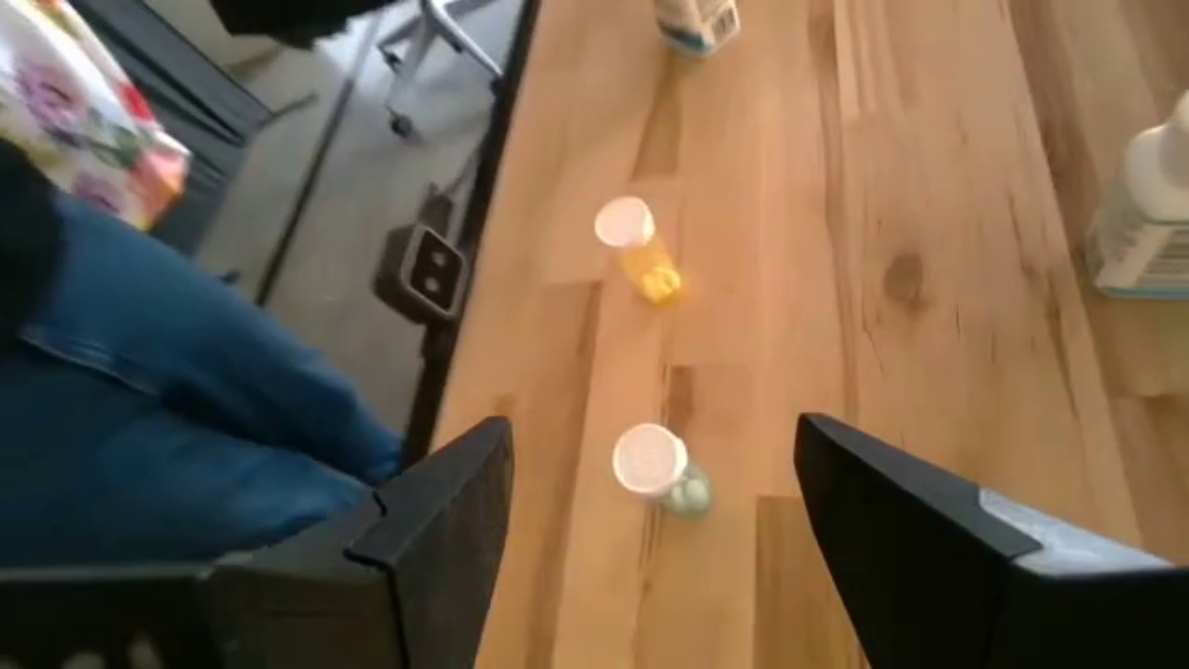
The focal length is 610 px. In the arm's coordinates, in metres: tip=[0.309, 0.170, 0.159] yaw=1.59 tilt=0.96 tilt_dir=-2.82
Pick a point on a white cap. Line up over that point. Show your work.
White cap: pixel (651, 458)
Going straight down, the gripper lands at: (798, 582)
Gap right in the image ≈ -0.038 m
Gap up in the image ≈ 0.037 m
Image right, in the arm's axes = (cos(yaw), sin(yaw)) = (cos(1.59), sin(1.59)) = (-0.019, 1.000)
Image up, in the arm's axes = (-sin(yaw), cos(yaw)) = (-1.000, -0.019)
Move = gap right × image right + gap up × image up = -0.038 × (-0.019, 1.000) + 0.037 × (-1.000, -0.019) = (-0.036, -0.039) m
Goal = tip + move = (0.309, 0.170) + (-0.036, -0.039) = (0.273, 0.131) m
Distance to move = √((-0.036)² + (-0.039)²) = 0.053 m
Lined up before the move (within 0.02 m)? 0.053 ≥ 0.02, so no
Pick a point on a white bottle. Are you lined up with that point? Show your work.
White bottle: pixel (1137, 244)
Going straight down, the gripper lands at: (798, 582)
Gap right in the image ≈ 0.139 m
Gap up in the image ≈ 0.098 m
Image right, in the arm's axes = (cos(yaw), sin(yaw)) = (cos(1.59), sin(1.59)) = (-0.019, 1.000)
Image up, in the arm's axes = (-sin(yaw), cos(yaw)) = (-1.000, -0.019)
Move = gap right × image right + gap up × image up = 0.139 × (-0.019, 1.000) + 0.098 × (-1.000, -0.019) = (-0.101, 0.137) m
Goal = tip + move = (0.309, 0.170) + (-0.101, 0.137) = (0.208, 0.307) m
Distance to move = √((-0.101)² + 0.137²) = 0.170 m
Lined up (within 0.02 m)? 0.170 ≥ 0.02, so no
